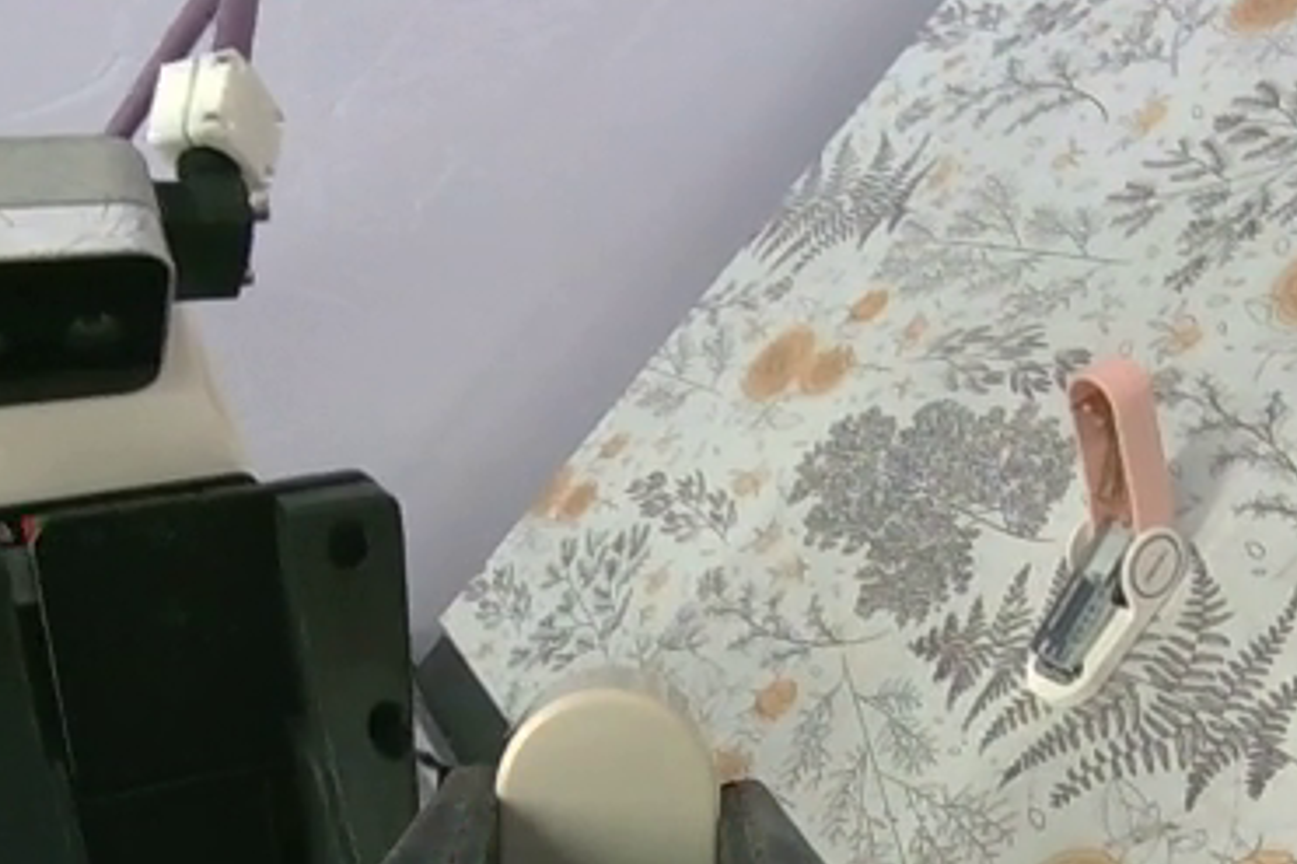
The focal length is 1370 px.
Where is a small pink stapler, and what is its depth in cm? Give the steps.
Pixel: (1123, 554)
Edges: (1096, 690), (1145, 372)
Size in pixels = sqrt((1145 - 1096)^2 + (690 - 372)^2) = 322 px
True size: about 10.2 cm
Depth = focal length * true size / size in pixels = 1370 * 10.2 / 322 = 43.4 cm
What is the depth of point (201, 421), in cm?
23.6
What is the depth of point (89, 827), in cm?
22.4
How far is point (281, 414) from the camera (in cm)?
78.9
